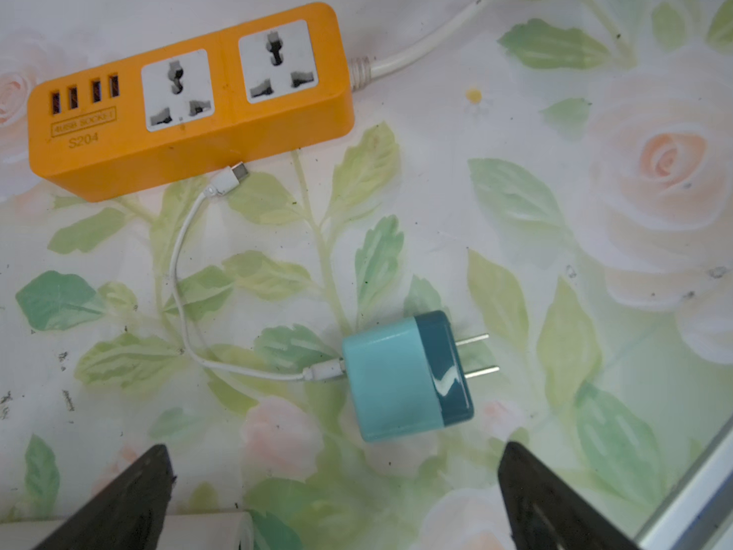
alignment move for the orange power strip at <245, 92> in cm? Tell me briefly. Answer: Jog 4.4 cm left and 8.8 cm up.
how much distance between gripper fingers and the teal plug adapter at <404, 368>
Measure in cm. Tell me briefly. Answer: My estimate: 4.8 cm.
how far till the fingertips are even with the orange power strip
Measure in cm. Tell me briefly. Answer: Estimated 11.2 cm.
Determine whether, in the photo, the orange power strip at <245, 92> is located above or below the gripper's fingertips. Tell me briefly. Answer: The orange power strip at <245, 92> appears above the gripper's fingertips in the photo.
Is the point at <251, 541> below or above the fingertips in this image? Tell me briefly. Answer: The point at <251, 541> appears below the fingertips in the image.
